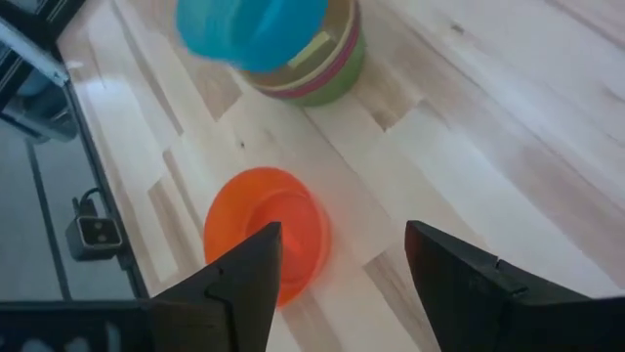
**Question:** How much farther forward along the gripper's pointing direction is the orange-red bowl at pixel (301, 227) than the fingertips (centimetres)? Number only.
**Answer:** 16.4

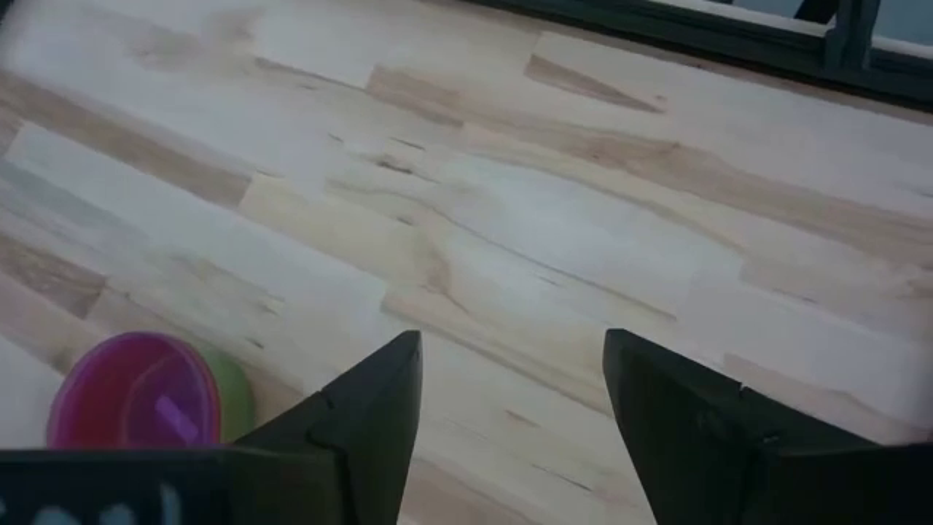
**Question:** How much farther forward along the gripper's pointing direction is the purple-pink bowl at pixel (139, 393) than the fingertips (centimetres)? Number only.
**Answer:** 18.2

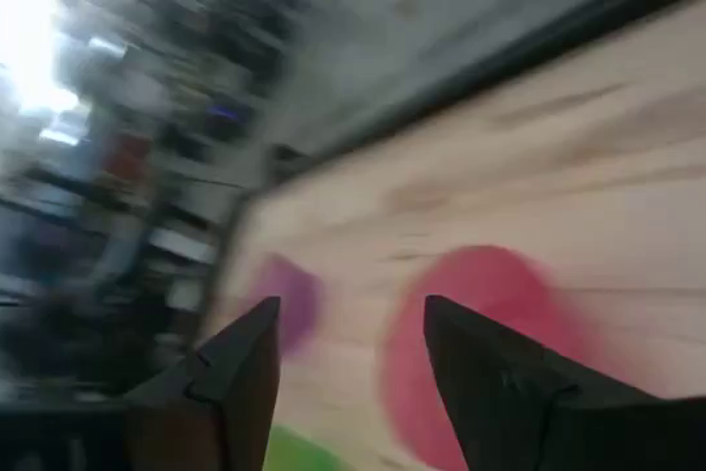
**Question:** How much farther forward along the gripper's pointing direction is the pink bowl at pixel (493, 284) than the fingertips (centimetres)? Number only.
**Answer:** 14.8

